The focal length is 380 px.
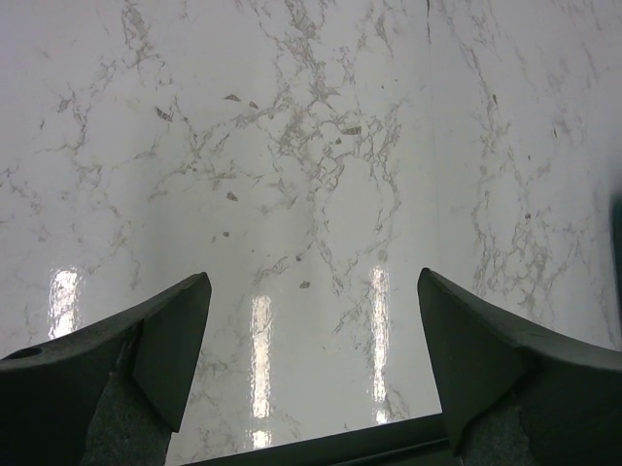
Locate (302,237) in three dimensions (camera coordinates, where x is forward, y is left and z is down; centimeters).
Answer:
(36.0, 1.3, 0.2)

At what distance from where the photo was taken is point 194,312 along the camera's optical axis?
0.429 ft

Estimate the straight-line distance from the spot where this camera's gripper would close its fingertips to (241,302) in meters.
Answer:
0.19

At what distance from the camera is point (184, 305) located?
0.395 feet

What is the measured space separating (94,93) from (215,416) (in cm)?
27.6

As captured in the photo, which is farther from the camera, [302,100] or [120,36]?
[302,100]

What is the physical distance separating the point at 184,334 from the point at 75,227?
0.21 m

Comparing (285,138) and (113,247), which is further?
(285,138)

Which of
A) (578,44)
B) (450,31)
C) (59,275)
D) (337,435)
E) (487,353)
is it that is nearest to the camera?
(487,353)

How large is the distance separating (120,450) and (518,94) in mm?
604

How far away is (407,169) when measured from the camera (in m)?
0.42

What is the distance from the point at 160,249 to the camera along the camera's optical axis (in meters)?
0.30

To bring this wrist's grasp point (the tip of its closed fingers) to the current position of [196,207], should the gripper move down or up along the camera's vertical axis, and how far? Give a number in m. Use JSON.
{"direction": "up", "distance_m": 0.042}

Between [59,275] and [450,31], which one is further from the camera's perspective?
[450,31]

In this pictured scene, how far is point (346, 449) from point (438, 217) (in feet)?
0.86

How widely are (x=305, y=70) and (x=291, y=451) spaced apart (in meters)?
0.36

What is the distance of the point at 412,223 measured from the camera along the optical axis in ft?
1.38

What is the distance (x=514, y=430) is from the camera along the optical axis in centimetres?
7.7

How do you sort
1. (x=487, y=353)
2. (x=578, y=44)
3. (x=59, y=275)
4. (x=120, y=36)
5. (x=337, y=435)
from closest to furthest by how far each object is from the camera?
(x=487, y=353) → (x=59, y=275) → (x=120, y=36) → (x=337, y=435) → (x=578, y=44)

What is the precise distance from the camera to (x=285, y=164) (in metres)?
0.36

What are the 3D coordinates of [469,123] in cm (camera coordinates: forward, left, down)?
(47.7, -19.4, -14.0)

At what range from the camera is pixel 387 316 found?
0.39 metres

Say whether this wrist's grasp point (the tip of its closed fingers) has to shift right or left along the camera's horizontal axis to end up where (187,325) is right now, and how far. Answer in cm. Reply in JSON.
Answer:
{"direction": "left", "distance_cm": 4.0}

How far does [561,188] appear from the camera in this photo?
21.55 inches

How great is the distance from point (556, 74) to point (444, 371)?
24.84 inches

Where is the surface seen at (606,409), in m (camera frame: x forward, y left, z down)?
(0.053, -0.041, 0.025)

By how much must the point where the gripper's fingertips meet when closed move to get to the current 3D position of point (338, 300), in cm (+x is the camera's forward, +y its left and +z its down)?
(22.1, -2.4, 4.5)
